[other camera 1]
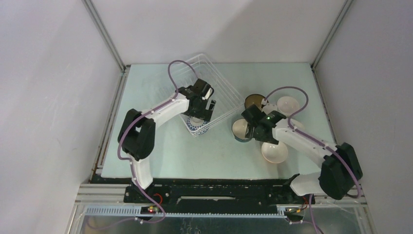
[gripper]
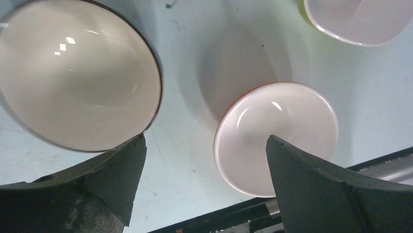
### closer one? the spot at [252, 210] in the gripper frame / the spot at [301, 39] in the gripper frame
spot at [301, 39] in the gripper frame

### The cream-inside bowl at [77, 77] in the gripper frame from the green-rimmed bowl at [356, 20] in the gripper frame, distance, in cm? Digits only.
26.9

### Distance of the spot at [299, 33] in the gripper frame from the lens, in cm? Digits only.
21.4

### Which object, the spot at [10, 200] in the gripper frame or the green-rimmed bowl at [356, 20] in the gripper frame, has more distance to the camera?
green-rimmed bowl at [356, 20] in the gripper frame

